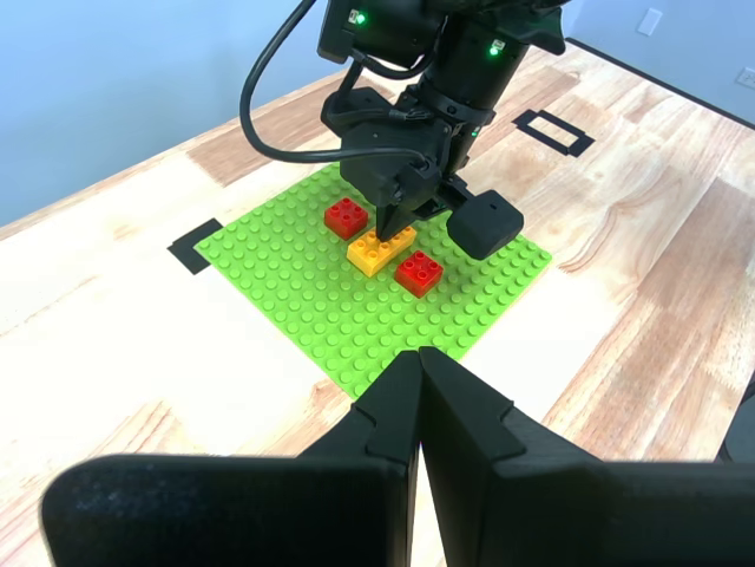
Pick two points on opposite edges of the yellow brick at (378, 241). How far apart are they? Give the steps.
True size ≈ 3.6 cm
Edge pixels: (369, 230), (392, 258)
Size in the image = sqrt((392 - 369)^2 + (258 - 230)^2) = 36 px
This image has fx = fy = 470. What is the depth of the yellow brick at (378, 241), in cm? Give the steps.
Distance from the camera = focal length * true size / size in the image = 470 * 3.6 / 36 = 47.0 cm
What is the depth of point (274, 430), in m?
0.343
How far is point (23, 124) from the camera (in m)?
0.846
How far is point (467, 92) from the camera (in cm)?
31.4
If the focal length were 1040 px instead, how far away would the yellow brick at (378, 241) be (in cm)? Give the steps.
Distance from the camera = focal length * true size / size in the image = 1040 * 3.6 / 36 = 104.0 cm
